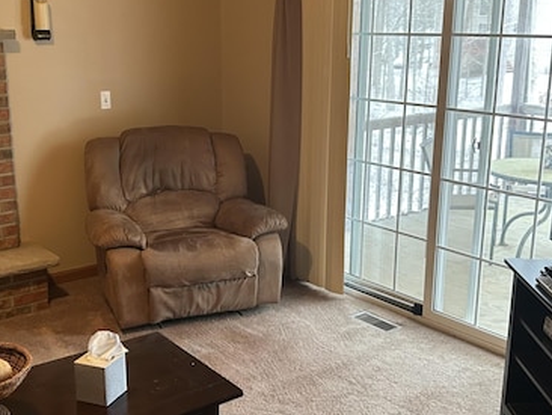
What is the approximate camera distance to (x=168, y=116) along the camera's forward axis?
15.6 feet

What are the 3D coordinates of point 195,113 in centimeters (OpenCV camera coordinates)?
(-56, -65, 488)

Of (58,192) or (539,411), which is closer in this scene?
(539,411)

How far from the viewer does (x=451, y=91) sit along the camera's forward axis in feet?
11.6

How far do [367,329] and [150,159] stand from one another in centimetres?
163

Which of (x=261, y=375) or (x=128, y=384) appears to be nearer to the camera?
(x=128, y=384)

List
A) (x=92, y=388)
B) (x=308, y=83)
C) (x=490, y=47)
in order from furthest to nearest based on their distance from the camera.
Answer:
(x=308, y=83), (x=490, y=47), (x=92, y=388)

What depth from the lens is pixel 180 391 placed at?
87.0 inches

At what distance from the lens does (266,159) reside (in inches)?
184

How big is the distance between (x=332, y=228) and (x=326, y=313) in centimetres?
52

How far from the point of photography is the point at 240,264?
12.4ft

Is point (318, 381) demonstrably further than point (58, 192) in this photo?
No

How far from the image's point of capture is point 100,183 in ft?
13.3

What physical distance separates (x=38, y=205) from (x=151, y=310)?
3.72 ft

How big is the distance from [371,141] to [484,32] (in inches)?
37.1

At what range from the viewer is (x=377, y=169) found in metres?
4.06

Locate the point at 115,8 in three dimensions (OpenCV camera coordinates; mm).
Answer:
(-998, -1237, 4364)

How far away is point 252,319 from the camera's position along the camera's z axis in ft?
12.7

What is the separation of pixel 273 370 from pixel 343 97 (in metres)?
1.59

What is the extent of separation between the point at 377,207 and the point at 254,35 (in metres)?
1.43

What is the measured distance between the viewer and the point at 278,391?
311 centimetres

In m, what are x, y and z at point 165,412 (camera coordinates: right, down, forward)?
(-0.33, 0.61, 2.09)

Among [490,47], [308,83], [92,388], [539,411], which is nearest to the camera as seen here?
[92,388]
